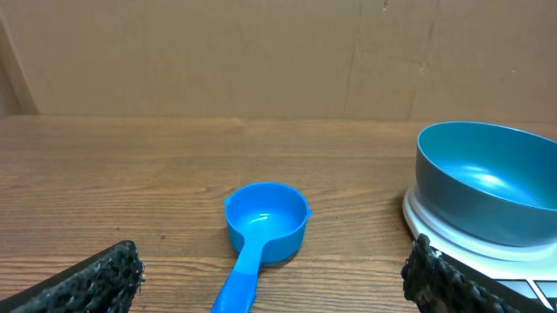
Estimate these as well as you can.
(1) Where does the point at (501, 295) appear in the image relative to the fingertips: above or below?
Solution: Below
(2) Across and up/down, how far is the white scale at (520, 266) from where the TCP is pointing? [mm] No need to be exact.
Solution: 229 to the right, 138 down
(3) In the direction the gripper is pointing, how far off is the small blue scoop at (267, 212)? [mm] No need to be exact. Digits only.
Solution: 200
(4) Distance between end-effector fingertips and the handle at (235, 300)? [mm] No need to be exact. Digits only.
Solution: 133
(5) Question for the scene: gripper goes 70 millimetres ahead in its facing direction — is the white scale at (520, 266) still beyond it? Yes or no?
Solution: Yes
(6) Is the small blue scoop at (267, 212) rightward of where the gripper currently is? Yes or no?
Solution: No
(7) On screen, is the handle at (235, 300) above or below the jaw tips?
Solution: Below
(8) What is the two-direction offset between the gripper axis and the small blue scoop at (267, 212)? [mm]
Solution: 14 to the left, 133 down
